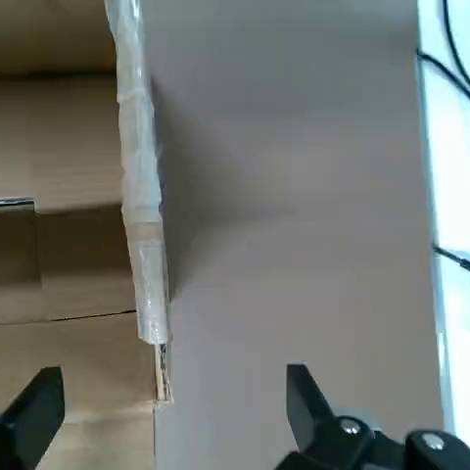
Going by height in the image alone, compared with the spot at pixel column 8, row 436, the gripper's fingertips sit higher.
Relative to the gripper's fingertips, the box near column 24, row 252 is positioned 0.156 m left, 0.017 m up and 0.202 m forward.
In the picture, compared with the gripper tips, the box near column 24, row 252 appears higher.
